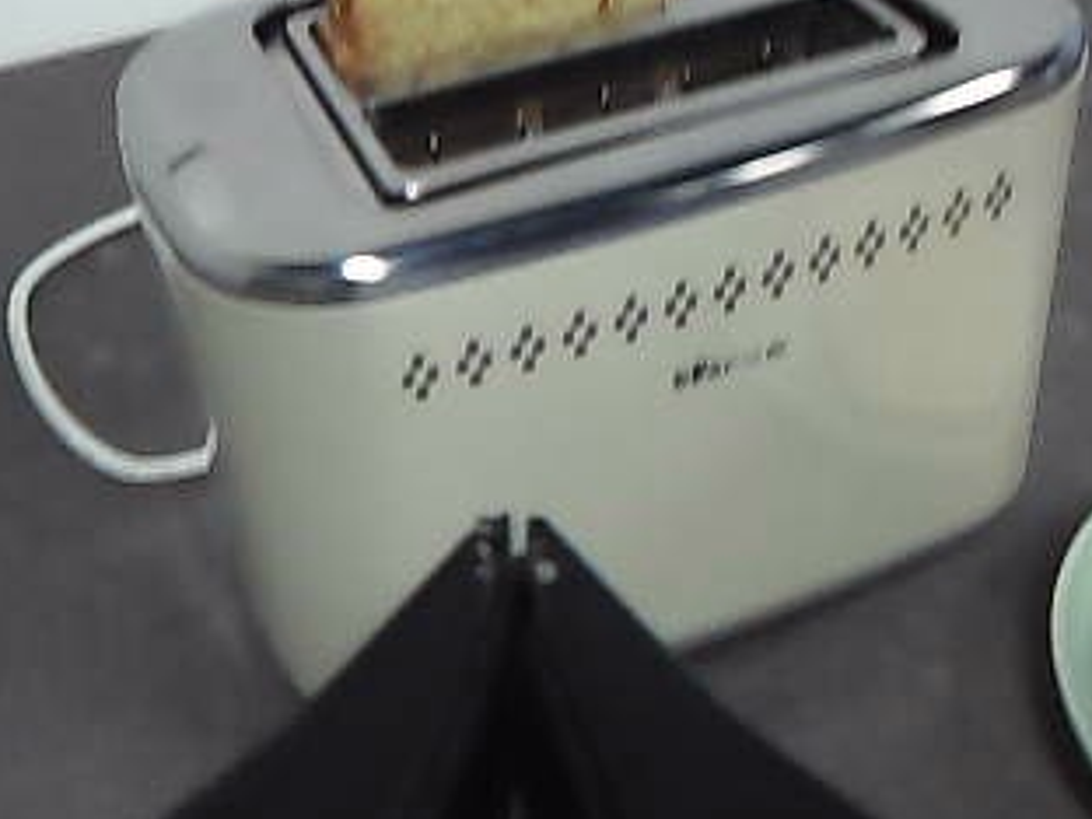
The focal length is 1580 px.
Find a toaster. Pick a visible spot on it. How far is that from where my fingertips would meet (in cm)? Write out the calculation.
Where the fingertips would meet: pixel (525, 632), depth ≈ 12.3 cm
Toaster: pixel (684, 285), depth ≈ 38.2 cm
Ahead = object depth - fingertip depth = 38.2 - 12.3 = 25.9 cm
Right of the fingertips ≈ 4.0 cm
Down from the fingertips ≈ -2.1 cm
Straight-line distance = √(ahead² + right² + down²) = √(25.9² + 4.0² + (-2.1)²) = 26.3 cm
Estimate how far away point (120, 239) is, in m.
0.687
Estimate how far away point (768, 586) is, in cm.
46.1
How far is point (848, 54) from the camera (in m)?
0.406
